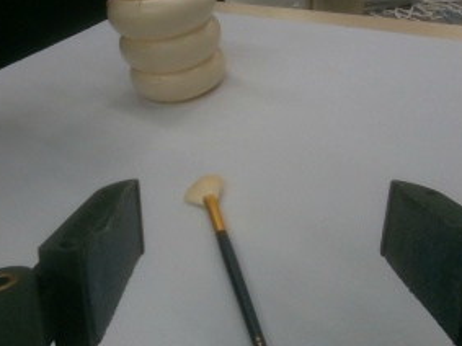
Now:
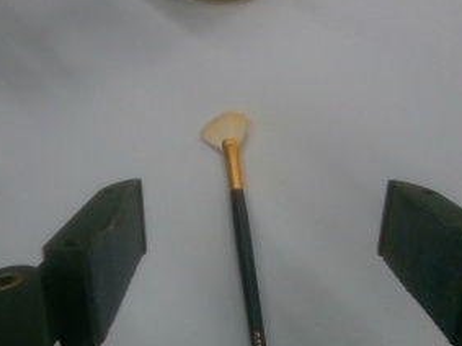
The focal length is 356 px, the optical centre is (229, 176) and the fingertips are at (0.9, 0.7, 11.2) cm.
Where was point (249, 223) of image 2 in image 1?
[236, 256]
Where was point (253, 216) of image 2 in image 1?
[239, 249]
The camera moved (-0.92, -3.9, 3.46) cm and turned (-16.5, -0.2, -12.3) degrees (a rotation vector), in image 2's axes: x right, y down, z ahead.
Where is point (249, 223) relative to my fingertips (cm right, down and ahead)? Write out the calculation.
Same point in image 1: (236, 256)
Lens distortion: small
Without the rotation = (236, 256) rotated by (16.5, 0.2, 12.3) degrees = (231, 153)
Parallax in y = 153 − 223 = -70 px
Pixels from centre = 153 − 176 = -23 px
Depth = (focal length × move down − pixels from centre × move ahead) ÷ parallax = (356 × (-3.9) − (-23) × 3.46) ÷ (-70) = (-1388.4 − (-79.58)) ÷ (-70) = -1308.82 ÷ (-70) = 18.7 cm
Right of the camera = (x − centre x) × depth ÷ focal length = (249 − 229) × 18.7 ÷ 356 = 1.1 cm
Down from the camera = (y − centre y) × depth ÷ focal length = (223 − 176) × 18.7 ÷ 356 = 2.5 cm
Offset = (right, down, depth) − fingertips = (1.1, 2.5, 18.7) − (0.9, 0.7, 11.2) = (0.2, 1.8, 7.5) cm
Is that point where the fingertips would close? no
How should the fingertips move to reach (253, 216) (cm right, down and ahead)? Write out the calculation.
Same point in image 1: (239, 249)
Lens distortion: small
Without the rotation = (239, 249) rotated by (16.5, 0.2, 12.3) degrees = (235, 147)
Parallax in y = 147 − 216 = -69 px
Pixels from centre = 147 − 176 = -29 px
Depth = (focal length × move down − pixels from centre × move ahead) ÷ parallax = (356 × (-3.9) − (-29) × 3.46) ÷ (-69) = (-1388.4 − (-100.34)) ÷ (-69) = -1288.06 ÷ (-69) = 18.7 cm
Right of the camera = (x − centre x) × depth ÷ focal length = (253 − 229) × 18.7 ÷ 356 = 1.3 cm
Down from the camera = (y − centre y) × depth ÷ focal length = (216 − 176) × 18.7 ÷ 356 = 2.1 cm
Offset = (right, down, depth) − fingertips = (1.3, 2.1, 18.7) − (0.9, 0.7, 11.2) = (0.4, 1.4, 7.5) cm
Is that point where the fingertips would close? no
